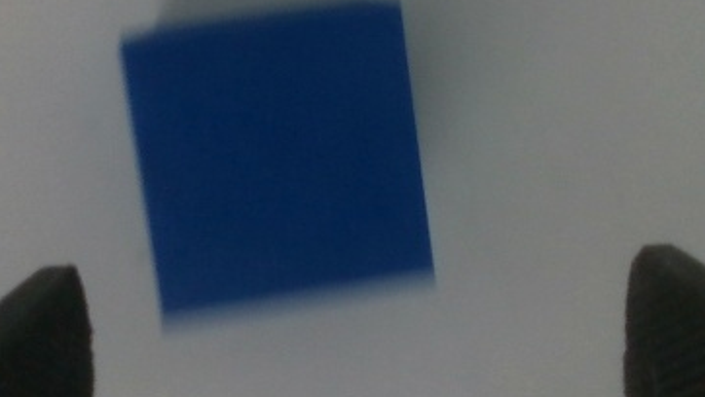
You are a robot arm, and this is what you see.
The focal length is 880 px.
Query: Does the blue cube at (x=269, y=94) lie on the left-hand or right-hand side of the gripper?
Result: left
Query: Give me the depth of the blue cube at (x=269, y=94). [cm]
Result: 16.5
